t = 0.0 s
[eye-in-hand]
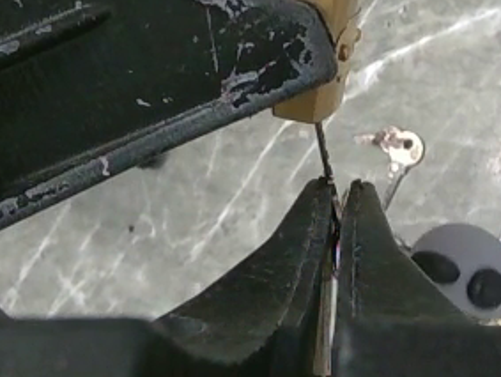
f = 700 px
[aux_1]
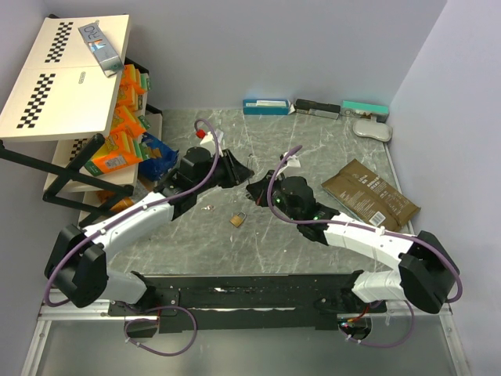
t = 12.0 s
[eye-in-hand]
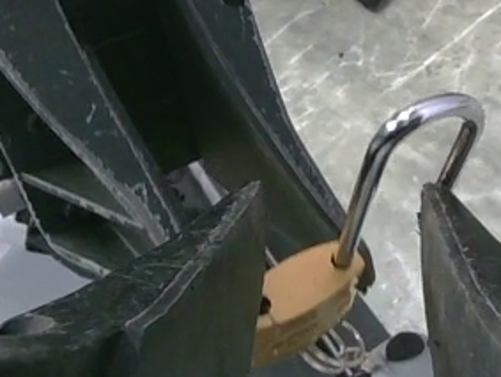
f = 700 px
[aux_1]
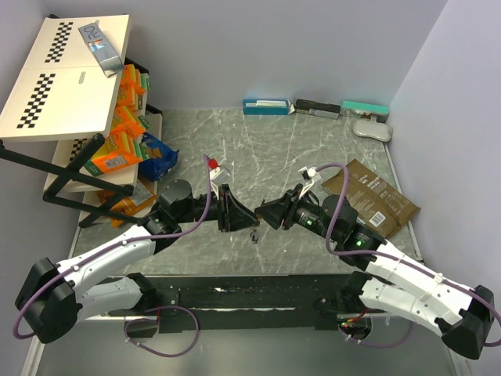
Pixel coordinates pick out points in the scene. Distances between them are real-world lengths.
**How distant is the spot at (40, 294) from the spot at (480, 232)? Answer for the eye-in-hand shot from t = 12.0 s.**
Approximately 69.0 cm.

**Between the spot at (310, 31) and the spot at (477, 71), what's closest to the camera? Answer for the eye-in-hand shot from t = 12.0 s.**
The spot at (477, 71).

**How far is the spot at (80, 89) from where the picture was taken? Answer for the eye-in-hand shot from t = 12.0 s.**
Approximately 16.2 cm.

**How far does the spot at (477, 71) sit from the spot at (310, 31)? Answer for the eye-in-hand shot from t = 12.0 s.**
Approximately 18.8 cm.

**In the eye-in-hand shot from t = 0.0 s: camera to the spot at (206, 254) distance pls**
Approximately 45.3 cm.

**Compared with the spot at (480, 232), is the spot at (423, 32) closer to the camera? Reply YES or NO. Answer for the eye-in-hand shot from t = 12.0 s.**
NO.

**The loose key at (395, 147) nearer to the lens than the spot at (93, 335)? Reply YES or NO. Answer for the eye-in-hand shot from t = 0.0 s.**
NO.

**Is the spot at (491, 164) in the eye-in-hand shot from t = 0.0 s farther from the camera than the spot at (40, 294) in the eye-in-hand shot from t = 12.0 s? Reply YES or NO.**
NO.

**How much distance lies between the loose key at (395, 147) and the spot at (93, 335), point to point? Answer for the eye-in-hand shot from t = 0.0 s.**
Approximately 34.0 cm.

